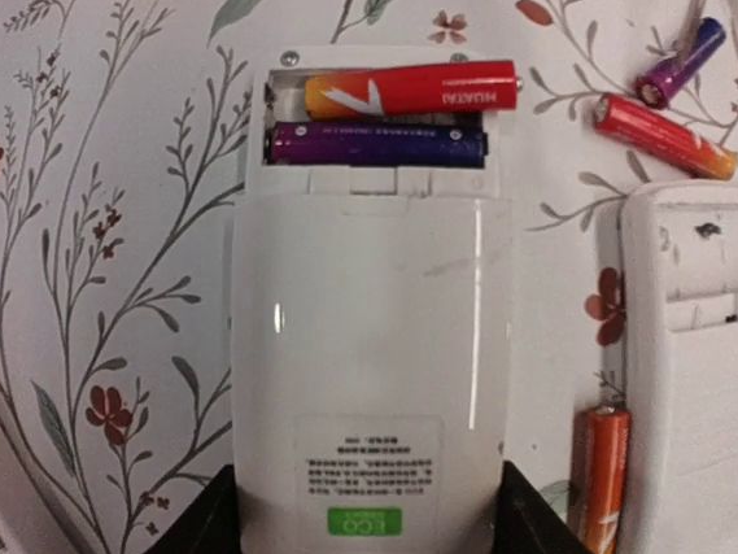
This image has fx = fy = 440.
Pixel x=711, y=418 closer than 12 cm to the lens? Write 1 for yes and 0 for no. 1
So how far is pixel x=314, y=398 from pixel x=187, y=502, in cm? 5.3 cm.
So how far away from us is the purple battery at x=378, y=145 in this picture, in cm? 8.5 cm.
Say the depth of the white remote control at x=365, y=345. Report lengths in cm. 8.1 cm.
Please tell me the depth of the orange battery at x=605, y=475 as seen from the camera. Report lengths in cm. 8.7 cm.
